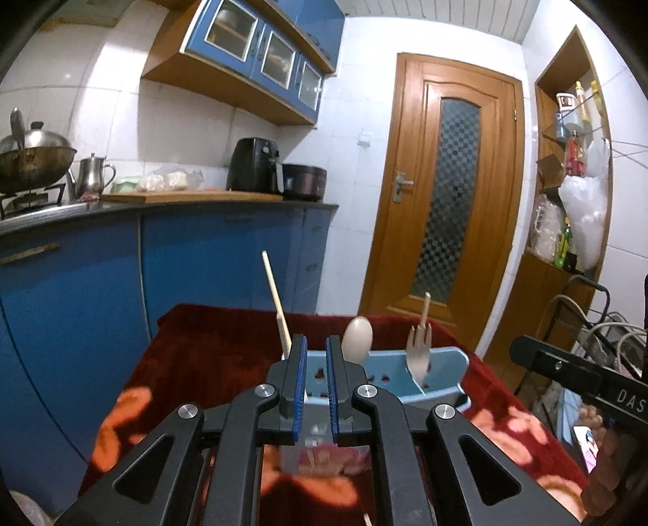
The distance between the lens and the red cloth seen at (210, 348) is 34.0 cm.
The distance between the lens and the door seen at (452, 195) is 124.5 cm.
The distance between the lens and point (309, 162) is 152.9 cm.
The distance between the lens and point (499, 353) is 107.6 cm.
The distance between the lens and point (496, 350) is 112.2 cm.
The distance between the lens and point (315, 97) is 130.6 cm.
